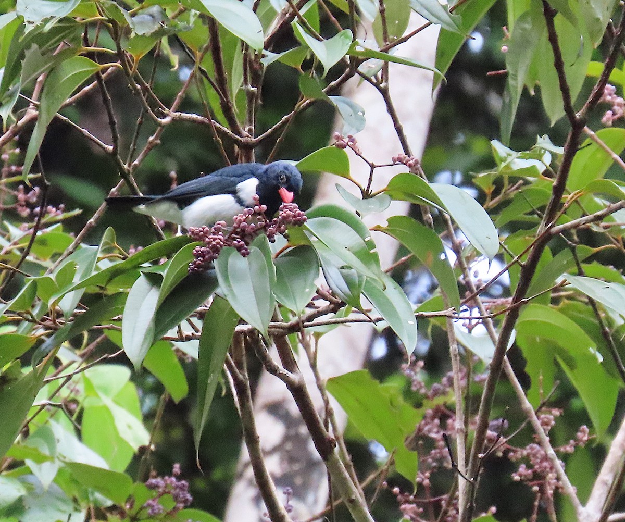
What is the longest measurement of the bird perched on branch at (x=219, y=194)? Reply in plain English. Around 6.1 inches, longest side.
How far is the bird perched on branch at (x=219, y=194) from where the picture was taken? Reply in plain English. I'd say 37.5 inches.
